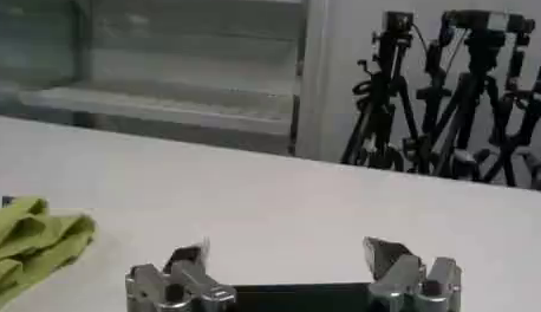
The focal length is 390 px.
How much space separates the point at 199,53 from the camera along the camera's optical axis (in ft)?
4.881

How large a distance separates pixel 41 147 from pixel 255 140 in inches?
35.98

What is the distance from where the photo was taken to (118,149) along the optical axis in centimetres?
65.0

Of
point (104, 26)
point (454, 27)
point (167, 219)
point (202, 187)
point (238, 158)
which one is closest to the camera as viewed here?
point (167, 219)

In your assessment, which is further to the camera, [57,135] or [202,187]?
[57,135]

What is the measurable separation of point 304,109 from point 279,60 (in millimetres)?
463

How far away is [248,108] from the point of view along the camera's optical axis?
1.293 meters

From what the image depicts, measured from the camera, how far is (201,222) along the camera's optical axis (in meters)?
0.443

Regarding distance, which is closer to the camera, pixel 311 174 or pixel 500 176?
pixel 311 174

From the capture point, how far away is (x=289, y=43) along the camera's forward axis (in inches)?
55.23

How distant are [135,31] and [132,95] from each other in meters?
0.303

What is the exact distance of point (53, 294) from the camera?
31.6 centimetres

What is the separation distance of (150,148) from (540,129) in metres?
1.405

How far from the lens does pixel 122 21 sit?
1.516 m

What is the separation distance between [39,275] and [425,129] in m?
1.101

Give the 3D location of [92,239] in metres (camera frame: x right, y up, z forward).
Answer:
(-0.180, -0.084, 0.397)

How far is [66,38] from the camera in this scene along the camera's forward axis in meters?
1.487

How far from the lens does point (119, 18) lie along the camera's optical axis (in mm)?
1513

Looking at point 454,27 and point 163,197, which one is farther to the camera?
point 454,27

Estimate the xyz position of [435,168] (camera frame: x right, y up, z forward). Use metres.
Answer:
(0.500, -0.038, 1.171)

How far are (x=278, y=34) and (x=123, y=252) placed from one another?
1.165 meters

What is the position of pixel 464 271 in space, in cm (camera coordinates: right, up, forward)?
(19.4, -11.5, 38.1)

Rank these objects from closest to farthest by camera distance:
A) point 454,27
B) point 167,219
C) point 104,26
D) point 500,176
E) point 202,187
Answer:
point 167,219 → point 202,187 → point 454,27 → point 500,176 → point 104,26
